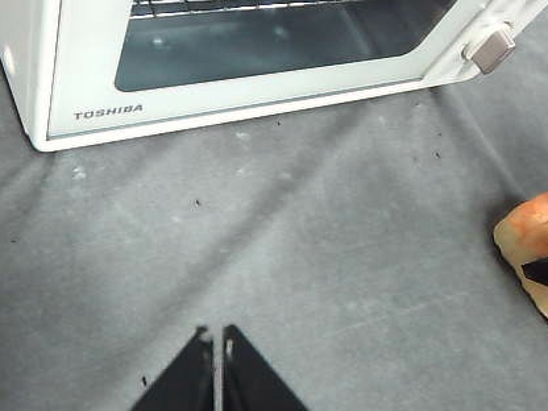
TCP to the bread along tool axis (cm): 27.3
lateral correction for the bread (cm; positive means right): 22.5
